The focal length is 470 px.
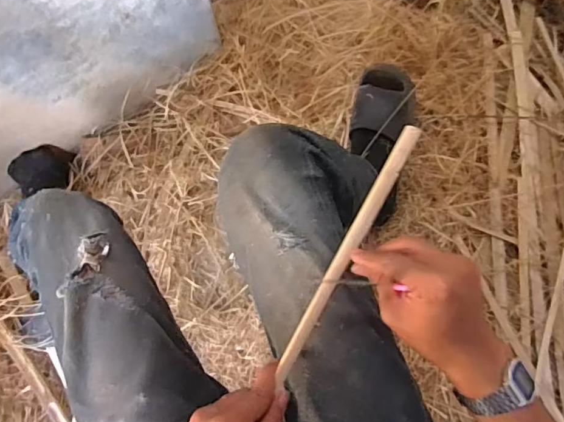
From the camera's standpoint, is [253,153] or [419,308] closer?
[419,308]

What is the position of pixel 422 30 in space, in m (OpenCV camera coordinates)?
(0.284, -0.366, 0.958)

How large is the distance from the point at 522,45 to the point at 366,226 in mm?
762

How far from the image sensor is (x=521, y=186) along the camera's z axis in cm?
87.7

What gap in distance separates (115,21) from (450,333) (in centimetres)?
72.9

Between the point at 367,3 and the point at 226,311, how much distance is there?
2.324 feet

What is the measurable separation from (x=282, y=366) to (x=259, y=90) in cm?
70.5

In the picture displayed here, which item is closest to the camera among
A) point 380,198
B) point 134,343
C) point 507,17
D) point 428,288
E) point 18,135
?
point 428,288

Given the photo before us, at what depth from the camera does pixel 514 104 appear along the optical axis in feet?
3.06

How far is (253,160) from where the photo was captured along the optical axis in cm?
45.1

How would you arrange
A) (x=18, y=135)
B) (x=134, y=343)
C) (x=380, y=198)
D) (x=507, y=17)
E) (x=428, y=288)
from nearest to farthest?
(x=428, y=288) < (x=380, y=198) < (x=134, y=343) < (x=18, y=135) < (x=507, y=17)

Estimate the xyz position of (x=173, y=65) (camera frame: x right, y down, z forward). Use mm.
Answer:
(-217, -290, 946)

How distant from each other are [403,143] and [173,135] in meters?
0.65

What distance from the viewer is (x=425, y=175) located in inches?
35.88

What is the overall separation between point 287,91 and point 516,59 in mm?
474

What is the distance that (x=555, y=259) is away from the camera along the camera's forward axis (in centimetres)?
84.6

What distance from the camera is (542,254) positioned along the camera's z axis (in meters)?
0.86

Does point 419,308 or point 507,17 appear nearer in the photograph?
point 419,308

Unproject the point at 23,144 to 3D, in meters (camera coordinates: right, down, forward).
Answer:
(-0.503, -0.128, 0.912)

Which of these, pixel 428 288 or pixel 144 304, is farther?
pixel 144 304

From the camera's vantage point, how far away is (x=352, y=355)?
0.43m

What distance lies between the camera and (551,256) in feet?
2.79

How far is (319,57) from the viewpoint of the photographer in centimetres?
104.0
